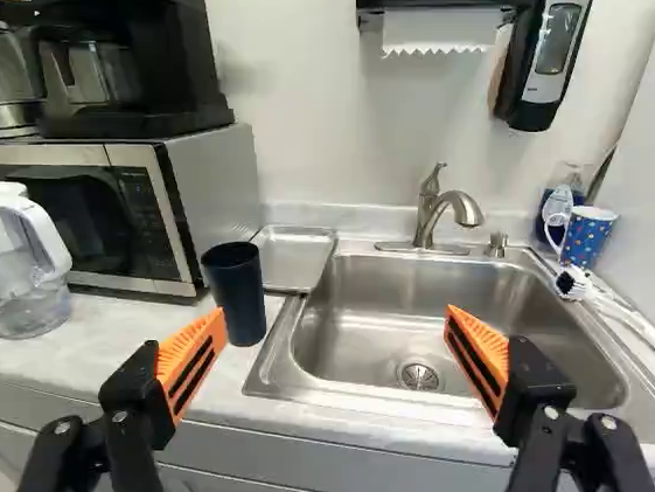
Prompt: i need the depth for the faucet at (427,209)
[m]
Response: 0.701 metres.

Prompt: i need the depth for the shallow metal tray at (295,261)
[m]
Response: 0.727 metres.

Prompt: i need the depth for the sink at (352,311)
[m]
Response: 0.806 metres.

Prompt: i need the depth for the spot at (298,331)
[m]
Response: 0.525 metres.

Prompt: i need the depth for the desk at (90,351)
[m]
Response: 0.482 metres.

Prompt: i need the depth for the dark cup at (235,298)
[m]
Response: 0.439 metres.

